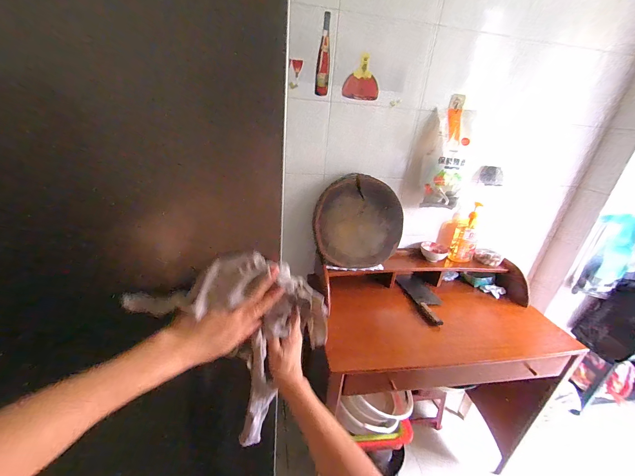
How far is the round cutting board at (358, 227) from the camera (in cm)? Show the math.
Edge pixels: (356, 173), (356, 268)
Real span ≈ 35.6 cm
Span in pixels = 268 - 173 = 95 px
Focal length ≈ 280 px
Distance from the camera = focal length * real span / span in pixels = 280 * 35.6 / 95 = 104.9 cm
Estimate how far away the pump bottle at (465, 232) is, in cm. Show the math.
Edge pixels: (477, 202), (457, 262)
Real span ≈ 27.0 cm
Span in pixels = sqrt((477 - 457)^2 + (262 - 202)^2) = 63 px
Distance from the camera = focal length * real span / span in pixels = 280 * 27.0 / 63 = 120.0 cm
